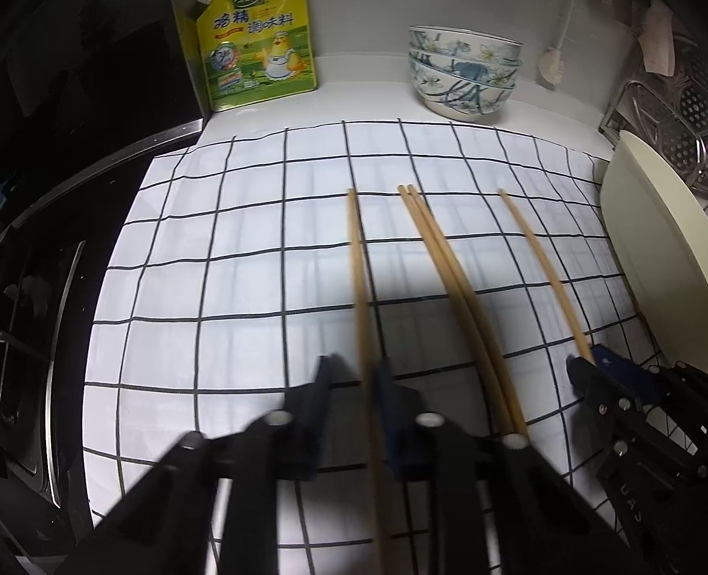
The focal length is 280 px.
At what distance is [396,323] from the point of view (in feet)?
0.46

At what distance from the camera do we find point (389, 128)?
0.674ft

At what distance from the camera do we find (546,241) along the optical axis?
17.1cm

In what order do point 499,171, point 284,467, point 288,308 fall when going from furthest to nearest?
point 499,171
point 288,308
point 284,467

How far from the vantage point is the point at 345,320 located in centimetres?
14.0

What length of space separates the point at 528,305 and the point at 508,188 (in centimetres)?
10.5

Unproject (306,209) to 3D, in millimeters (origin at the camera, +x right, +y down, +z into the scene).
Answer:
(-30, -50, 174)

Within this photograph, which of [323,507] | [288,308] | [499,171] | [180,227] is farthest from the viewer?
[499,171]

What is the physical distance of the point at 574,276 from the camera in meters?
0.16

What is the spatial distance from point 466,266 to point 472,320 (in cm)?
3.5

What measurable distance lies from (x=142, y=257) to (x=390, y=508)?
0.672 ft

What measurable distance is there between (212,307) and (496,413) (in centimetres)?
15.8

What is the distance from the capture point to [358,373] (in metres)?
0.13

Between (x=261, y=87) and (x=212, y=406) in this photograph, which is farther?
(x=261, y=87)

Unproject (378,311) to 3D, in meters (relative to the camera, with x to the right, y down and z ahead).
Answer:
(0.013, 0.012, 0.143)

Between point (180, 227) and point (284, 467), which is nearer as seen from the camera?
point (284, 467)

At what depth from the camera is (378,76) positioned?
0.29m

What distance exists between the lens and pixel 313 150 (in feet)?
0.64

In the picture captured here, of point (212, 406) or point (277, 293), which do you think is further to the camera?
point (277, 293)

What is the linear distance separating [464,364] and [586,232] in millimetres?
180

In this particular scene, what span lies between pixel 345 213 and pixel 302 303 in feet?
0.21

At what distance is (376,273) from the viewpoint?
0.506 feet

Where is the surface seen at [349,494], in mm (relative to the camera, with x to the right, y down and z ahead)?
(-2, 91, 100)
